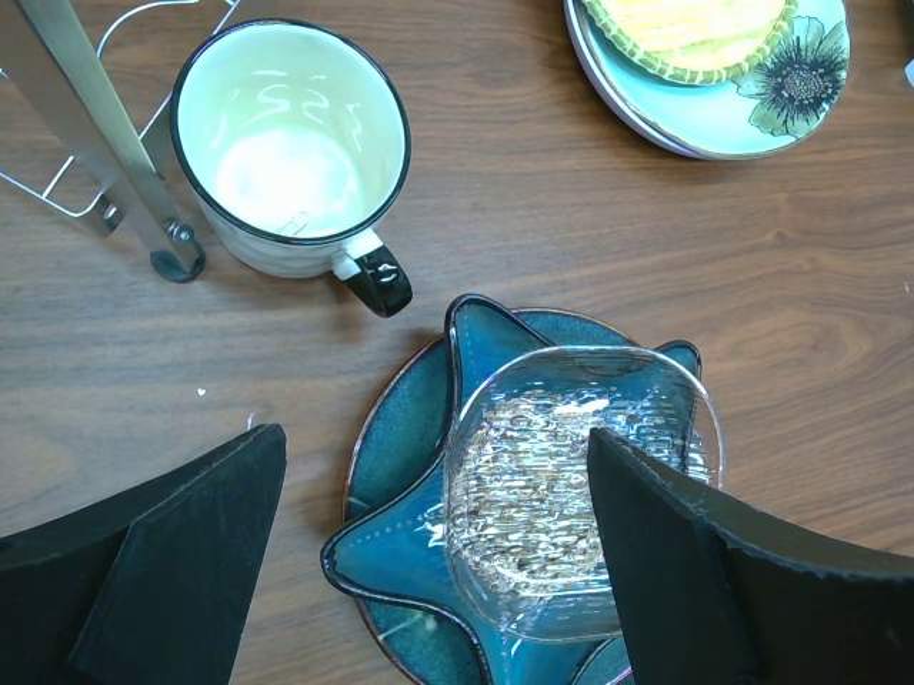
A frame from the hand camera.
sideways move needed to align with the glossy blue star-shaped dish @ x=386, y=557, in centimetres? Count right as positive.
-2.7
sideways move needed to align with the yellow woven plate @ x=687, y=42, in centimetres? Count right as positive.
14.9
sideways move needed to align with the painted flower @ x=797, y=84, in centimetres? Positive means right.
23.4
How far in the gripper's pointing direction does the painted flower @ x=797, y=84 lie beyond the fingertips, in centimetres?
29.8
